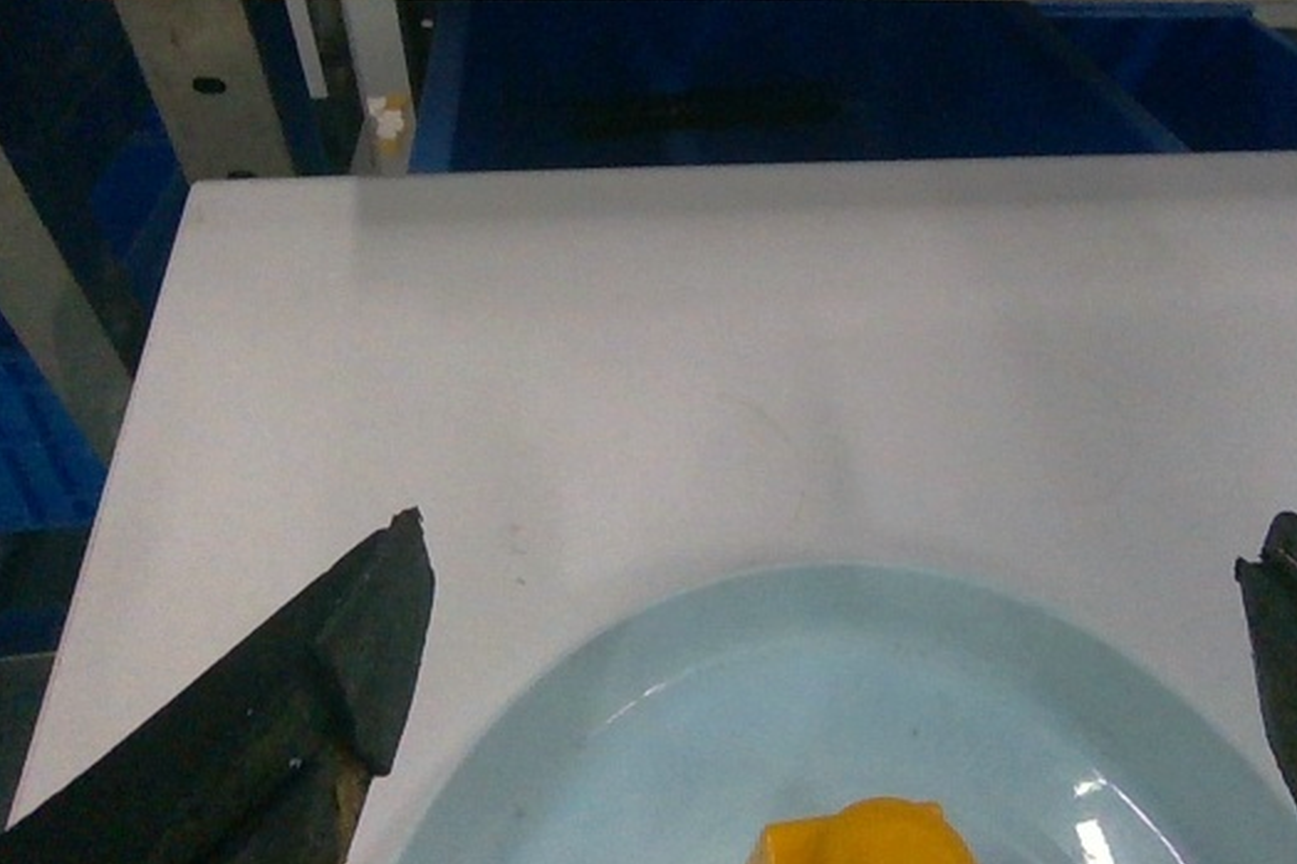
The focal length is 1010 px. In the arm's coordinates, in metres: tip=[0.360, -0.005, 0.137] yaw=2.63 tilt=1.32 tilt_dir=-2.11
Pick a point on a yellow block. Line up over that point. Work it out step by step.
Yellow block: at (870, 860)
Spot straight below the gripper: (757, 840)
Error right in the picture: about 0.014 m
Error up in the picture: about -0.007 m
Picture right, in the arm's axes = (cos(yaw), sin(yaw)) = (cos(2.63), sin(2.63)) = (-0.872, 0.490)
Picture up, in the arm's axes = (-sin(yaw), cos(yaw)) = (-0.490, -0.872)
Move = error right * picture right + error up * picture up = 0.014 * (-0.872, 0.490) + (-0.007) * (-0.490, -0.872) = (-0.009, 0.013) m
New position = tip + move = (0.360, -0.005) + (-0.009, 0.013) = (0.351, 0.008) m
Length of the move = sqrt((-0.009)^2 + 0.013^2) = 0.016 m
Lined up to begin with (within 0.02 m)? 0.016 < 0.02, so yes
